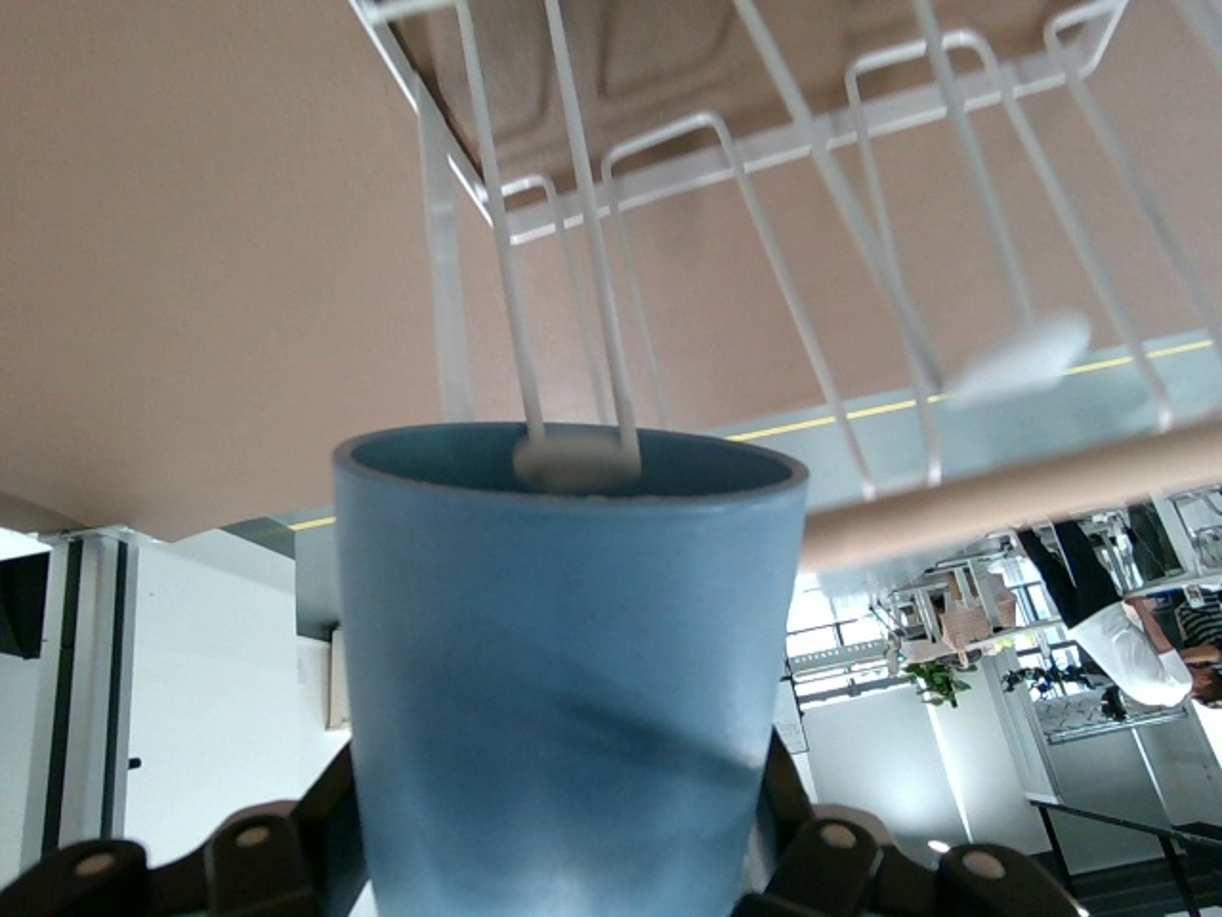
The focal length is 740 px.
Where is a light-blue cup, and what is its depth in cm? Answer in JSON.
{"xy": [573, 648], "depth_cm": 9.0}
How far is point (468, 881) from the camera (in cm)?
9.9
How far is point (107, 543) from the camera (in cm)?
52.9
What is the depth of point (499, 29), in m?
0.210
